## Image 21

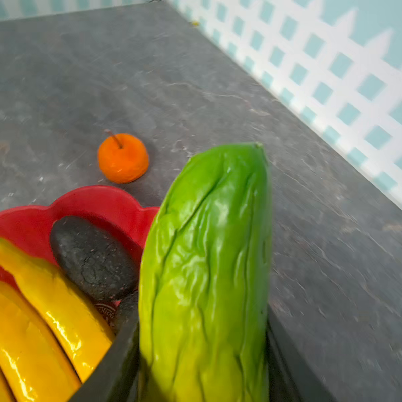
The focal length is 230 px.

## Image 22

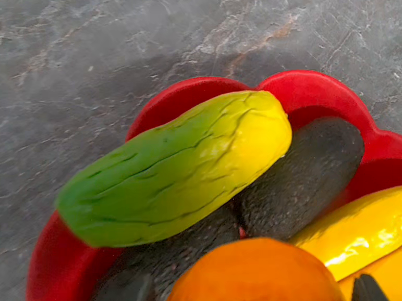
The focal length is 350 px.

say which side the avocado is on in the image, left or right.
Right
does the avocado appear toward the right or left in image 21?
Left
